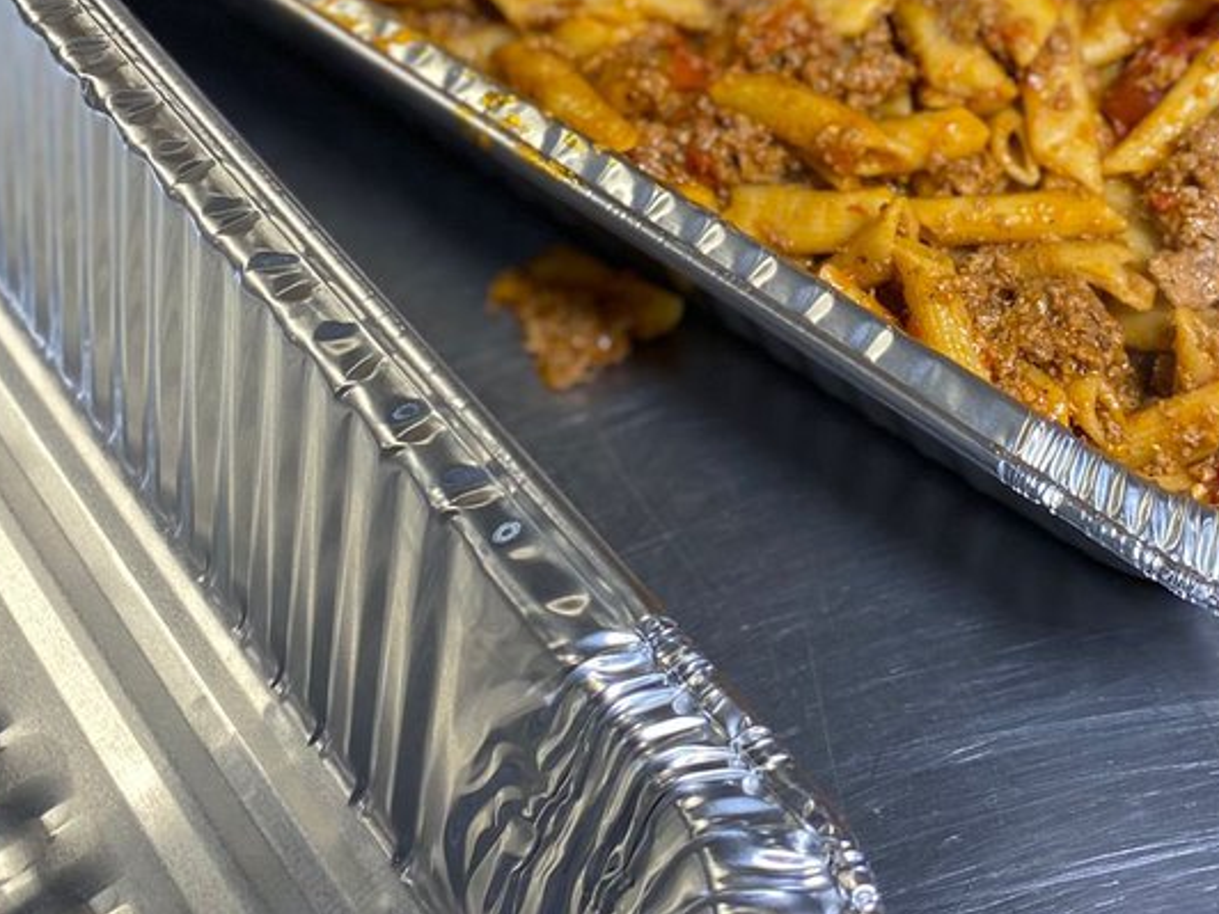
the sauce crumb on counter at pixel (580, 312) breadth: 4.5 cm
measured depth of the sauce crumb on counter at pixel (580, 312): 70.7 cm
